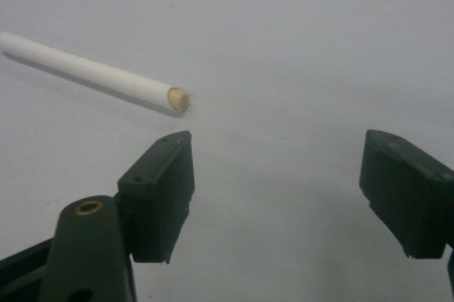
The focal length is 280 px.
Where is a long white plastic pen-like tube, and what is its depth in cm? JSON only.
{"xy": [135, 84], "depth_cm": 14.9}
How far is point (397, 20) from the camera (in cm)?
16.8
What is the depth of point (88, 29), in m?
0.187
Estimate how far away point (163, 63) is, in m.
0.168
